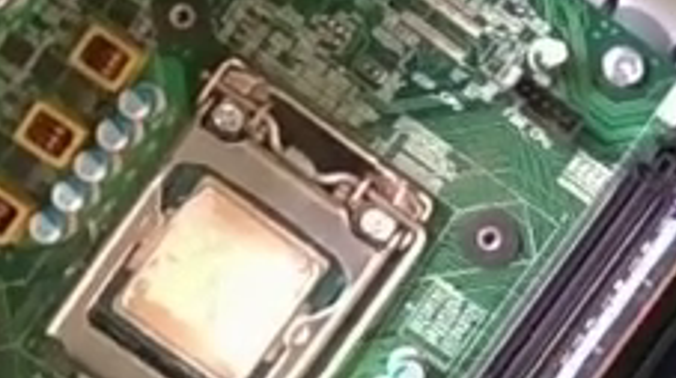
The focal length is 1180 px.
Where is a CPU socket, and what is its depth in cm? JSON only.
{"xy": [245, 275], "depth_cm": 22.9}
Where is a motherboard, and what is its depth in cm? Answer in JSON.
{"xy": [138, 171], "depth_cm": 22.9}
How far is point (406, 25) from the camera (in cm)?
23.3
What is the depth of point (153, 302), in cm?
22.8
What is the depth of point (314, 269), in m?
0.229
